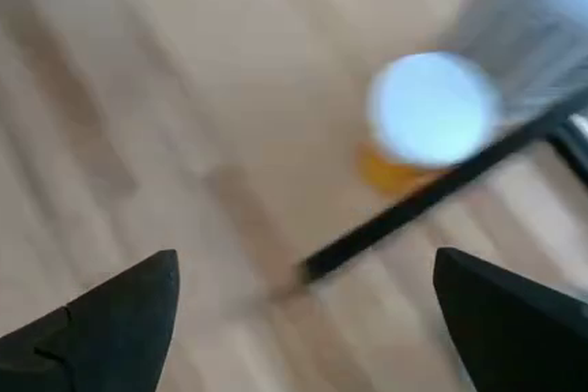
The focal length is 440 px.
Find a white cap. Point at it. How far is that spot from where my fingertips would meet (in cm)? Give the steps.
Where the fingertips would meet: pixel (313, 266), depth ≈ 10.9 cm
White cap: pixel (433, 97), depth ≈ 16.6 cm
Forward = object depth - fingertip depth = 16.6 - 10.9 = 5.7 cm
Right of the fingertips ≈ 5.1 cm
Down from the fingertips ≈ -5.4 cm
Total distance = sqrt(forward^2 + right^2 + down^2) = sqrt(5.7^2 + 5.1^2 + (-5.4)^2) = 9.4 cm
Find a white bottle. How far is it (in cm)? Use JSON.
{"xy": [569, 6], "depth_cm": 14.3}
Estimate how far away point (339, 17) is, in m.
0.405
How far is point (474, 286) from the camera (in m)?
0.088
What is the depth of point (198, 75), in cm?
39.4
